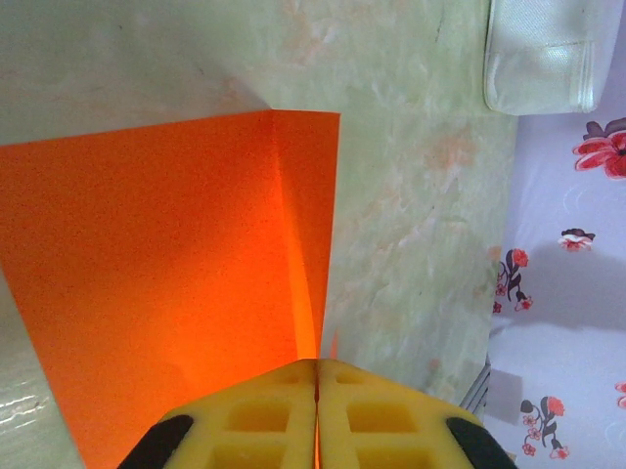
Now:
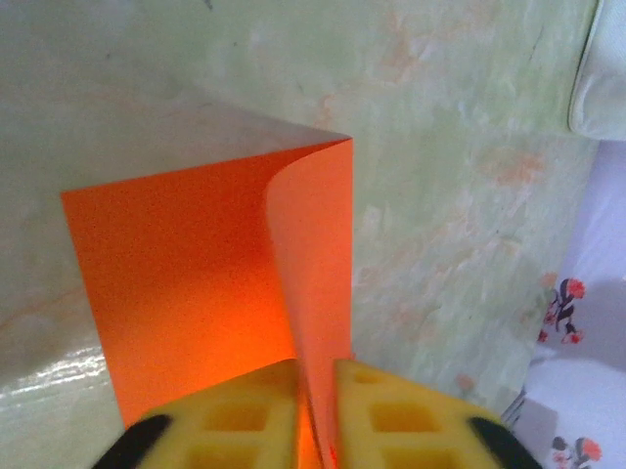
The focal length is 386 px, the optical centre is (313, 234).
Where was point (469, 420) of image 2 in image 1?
on the gripper
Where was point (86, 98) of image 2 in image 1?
out of view
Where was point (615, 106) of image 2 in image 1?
[522, 81]
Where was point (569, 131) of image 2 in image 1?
[487, 109]
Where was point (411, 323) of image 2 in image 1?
[359, 303]
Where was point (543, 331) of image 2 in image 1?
[497, 303]
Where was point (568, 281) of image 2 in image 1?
[512, 252]
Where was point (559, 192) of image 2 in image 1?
[489, 168]
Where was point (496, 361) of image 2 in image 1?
[455, 334]
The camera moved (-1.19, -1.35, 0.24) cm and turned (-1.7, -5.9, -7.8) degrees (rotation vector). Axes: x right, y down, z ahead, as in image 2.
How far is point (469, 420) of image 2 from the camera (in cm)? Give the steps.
Same point in image 1: it moves with the camera, so can't triangulate
Estimated depth ≈ 6.3 cm
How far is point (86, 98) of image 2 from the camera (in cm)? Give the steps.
Same point in image 1: out of view, so can't triangulate
Estimated depth ≈ 8.1 cm
